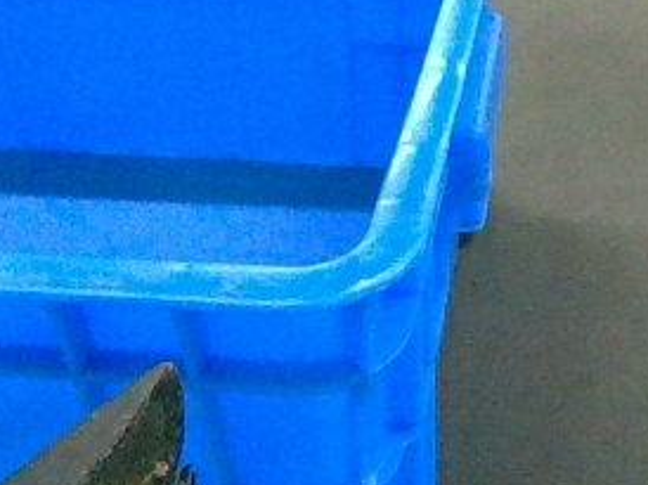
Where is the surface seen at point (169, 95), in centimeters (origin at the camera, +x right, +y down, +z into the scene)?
(-8.5, -8.3, 55.3)

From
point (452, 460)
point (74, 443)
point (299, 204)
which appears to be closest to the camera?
point (74, 443)

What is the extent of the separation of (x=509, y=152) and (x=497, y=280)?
141mm

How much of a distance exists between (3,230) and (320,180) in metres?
0.167

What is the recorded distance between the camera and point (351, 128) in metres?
0.539

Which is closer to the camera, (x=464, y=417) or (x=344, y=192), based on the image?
(x=464, y=417)

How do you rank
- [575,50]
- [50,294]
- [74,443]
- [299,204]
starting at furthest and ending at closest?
[575,50]
[299,204]
[50,294]
[74,443]

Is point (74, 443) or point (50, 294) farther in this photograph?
point (50, 294)

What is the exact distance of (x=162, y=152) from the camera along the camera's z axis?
0.577m

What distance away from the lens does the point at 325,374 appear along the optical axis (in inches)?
9.02

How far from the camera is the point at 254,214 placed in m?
0.527

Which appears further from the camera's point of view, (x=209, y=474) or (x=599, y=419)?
(x=599, y=419)

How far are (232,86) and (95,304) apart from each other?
13.23 inches

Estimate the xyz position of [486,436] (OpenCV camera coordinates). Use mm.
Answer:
(67, 80, 393)

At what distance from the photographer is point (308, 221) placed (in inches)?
20.40

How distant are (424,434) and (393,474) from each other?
17mm

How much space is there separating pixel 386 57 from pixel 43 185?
20.8 cm

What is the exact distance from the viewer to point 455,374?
0.427 meters

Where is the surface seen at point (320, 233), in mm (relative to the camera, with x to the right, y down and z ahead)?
(-1, -5, 508)

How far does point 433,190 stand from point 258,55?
301 mm

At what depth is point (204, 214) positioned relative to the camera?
53.1 centimetres

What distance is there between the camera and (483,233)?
0.515 metres

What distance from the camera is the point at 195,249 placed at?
1.661 feet
